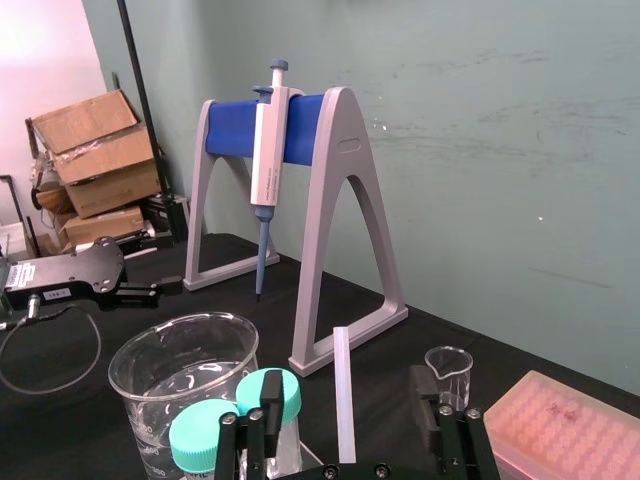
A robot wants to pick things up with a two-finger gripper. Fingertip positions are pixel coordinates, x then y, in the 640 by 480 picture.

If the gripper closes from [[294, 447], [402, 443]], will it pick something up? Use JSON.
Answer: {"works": true}

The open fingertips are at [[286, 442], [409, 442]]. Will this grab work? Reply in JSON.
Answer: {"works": true}

